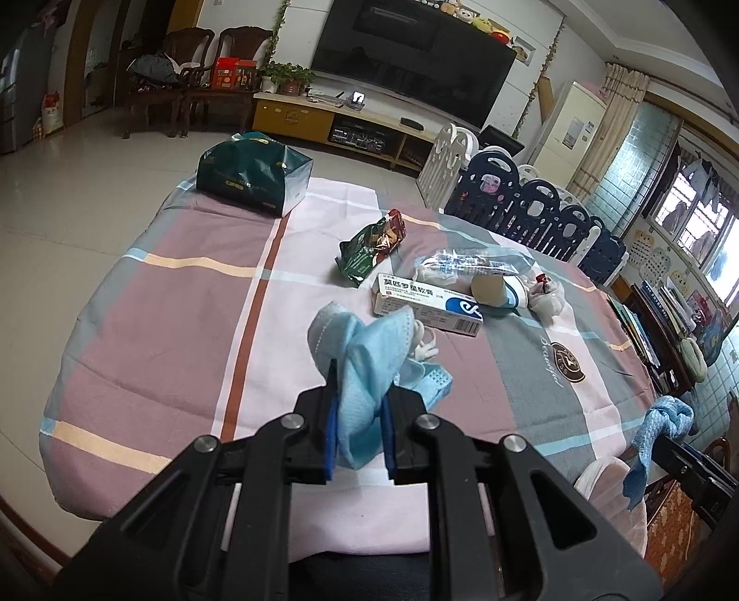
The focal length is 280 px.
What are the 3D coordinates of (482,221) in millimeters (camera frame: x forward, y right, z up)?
(1583, 763, 462)

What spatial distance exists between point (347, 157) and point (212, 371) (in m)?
2.251

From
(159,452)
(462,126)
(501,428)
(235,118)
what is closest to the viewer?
(159,452)

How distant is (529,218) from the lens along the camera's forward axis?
1522 mm

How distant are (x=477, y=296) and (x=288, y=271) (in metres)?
0.255

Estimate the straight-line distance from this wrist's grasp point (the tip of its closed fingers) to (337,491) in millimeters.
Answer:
100

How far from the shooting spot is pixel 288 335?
0.245 m

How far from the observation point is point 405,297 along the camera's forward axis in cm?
29.6

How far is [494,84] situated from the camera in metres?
1.862

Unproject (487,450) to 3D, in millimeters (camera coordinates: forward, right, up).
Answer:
(65, 36, -43)

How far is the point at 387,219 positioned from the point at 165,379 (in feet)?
1.037

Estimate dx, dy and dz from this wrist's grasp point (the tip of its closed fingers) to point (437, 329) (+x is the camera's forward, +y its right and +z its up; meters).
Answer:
(0.181, 0.090, -0.002)

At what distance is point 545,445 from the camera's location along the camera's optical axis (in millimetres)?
231

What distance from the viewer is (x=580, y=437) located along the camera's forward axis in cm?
24.8

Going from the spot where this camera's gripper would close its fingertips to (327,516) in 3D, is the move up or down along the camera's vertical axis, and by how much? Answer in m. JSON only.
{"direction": "down", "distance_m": 0.105}

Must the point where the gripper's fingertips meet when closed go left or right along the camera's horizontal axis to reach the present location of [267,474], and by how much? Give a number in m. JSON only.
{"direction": "left", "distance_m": 0.020}

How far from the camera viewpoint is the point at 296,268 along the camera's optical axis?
311mm

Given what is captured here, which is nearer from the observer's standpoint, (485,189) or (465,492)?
(465,492)

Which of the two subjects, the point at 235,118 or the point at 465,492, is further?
the point at 235,118

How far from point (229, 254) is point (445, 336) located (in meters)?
0.259

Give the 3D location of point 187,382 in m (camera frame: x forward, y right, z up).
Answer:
(0.182, -0.131, -0.065)

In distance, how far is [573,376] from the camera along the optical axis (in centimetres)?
32.7

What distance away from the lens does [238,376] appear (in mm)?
202

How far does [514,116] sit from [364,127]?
1588mm

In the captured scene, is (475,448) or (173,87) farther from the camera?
(173,87)

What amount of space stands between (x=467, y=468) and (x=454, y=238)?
1.616 feet

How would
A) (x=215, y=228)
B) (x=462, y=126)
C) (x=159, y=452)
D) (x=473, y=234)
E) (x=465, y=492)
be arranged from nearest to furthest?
(x=465, y=492) → (x=159, y=452) → (x=215, y=228) → (x=473, y=234) → (x=462, y=126)
